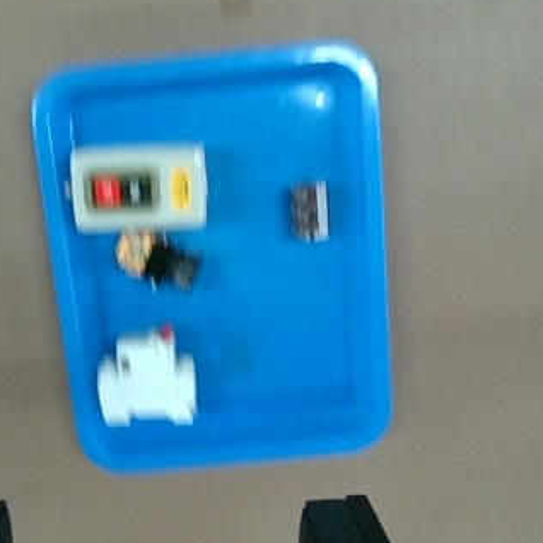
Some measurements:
Operator: would the blue tray be more than 0.1m across
Reply YES or NO.
Robot: YES.
